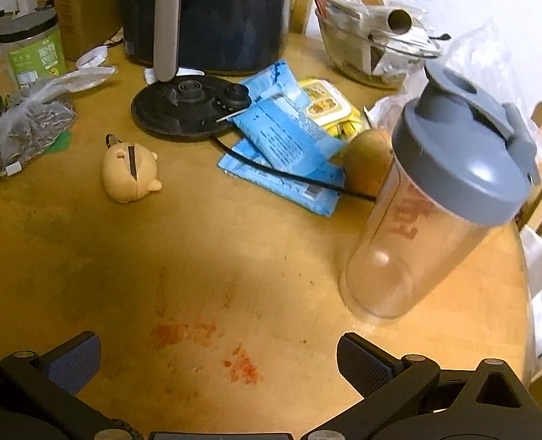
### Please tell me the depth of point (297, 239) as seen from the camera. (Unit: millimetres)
Looks like 328 mm.

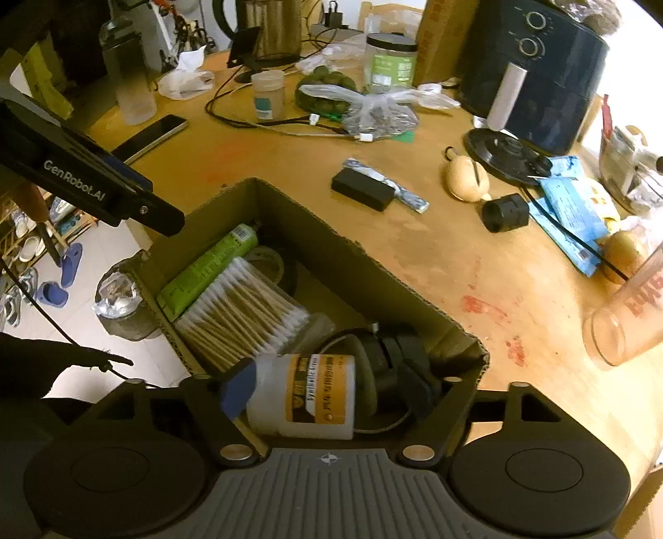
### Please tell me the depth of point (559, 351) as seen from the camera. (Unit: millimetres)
Looks like 185 mm.

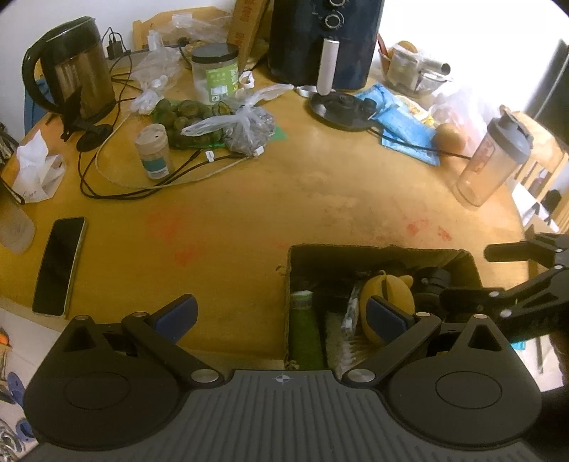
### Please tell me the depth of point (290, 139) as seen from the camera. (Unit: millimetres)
Looks like 420 mm.

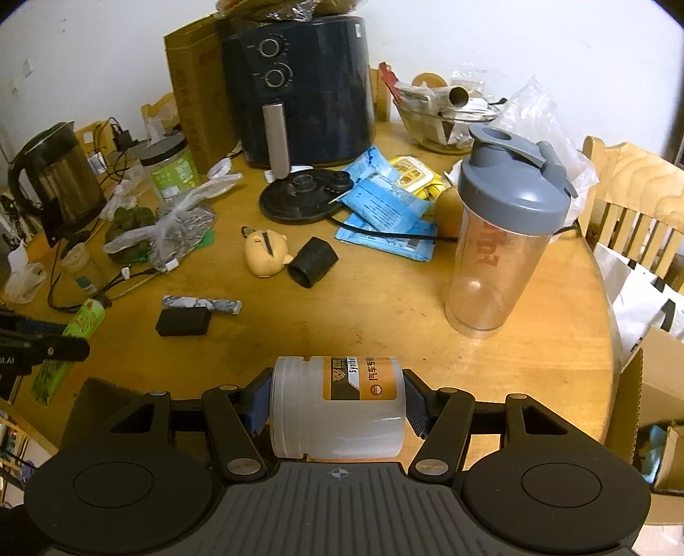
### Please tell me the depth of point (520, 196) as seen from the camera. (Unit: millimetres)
Looks like 176 mm.

